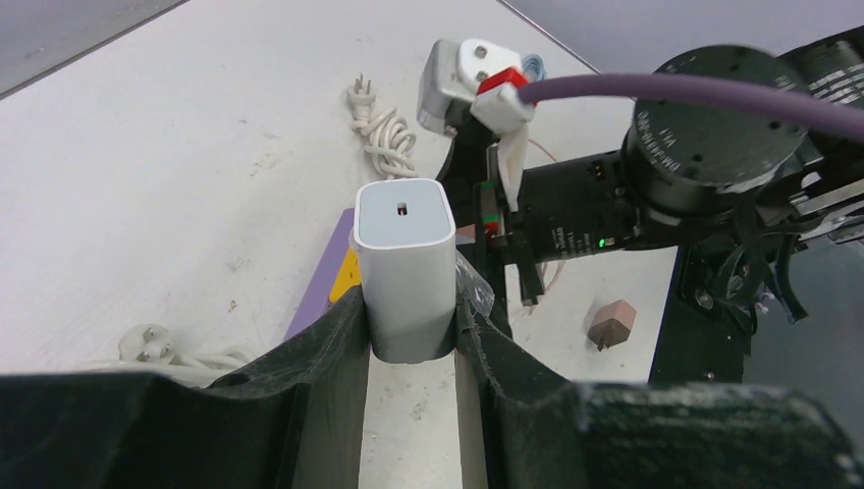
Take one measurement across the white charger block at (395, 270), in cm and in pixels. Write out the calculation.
True span ≈ 2.5 cm
Edges: (360, 271), (454, 270)
Apparent span = √((454 − 360)² + (271 − 270)²) = 94 px
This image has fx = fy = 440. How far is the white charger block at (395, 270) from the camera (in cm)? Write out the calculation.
Distance from the camera = focal length × true span ÷ apparent span = 440 × 2.5 ÷ 94 = 11.7 cm
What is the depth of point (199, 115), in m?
0.458
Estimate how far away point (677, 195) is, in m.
0.174
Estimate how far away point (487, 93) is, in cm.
17.3
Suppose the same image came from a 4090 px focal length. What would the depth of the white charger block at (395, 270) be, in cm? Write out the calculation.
Distance from the camera = focal length × true span ÷ apparent span = 4090 × 2.5 ÷ 94 = 108.8 cm
